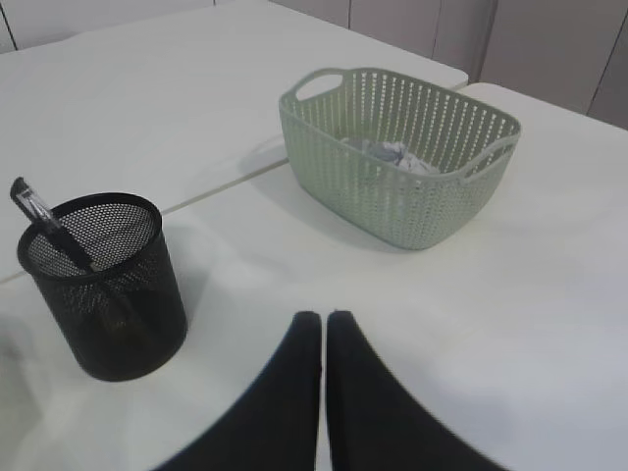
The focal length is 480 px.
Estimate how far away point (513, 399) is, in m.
0.32
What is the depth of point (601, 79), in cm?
170.8
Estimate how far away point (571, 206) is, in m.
0.49
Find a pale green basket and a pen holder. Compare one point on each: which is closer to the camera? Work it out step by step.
Pale green basket: at (463, 136), depth ≈ 49.0 cm
Pen holder: at (119, 314), depth ≈ 29.7 cm
Compare the depths: 29.7 < 49.0
Closer: pen holder
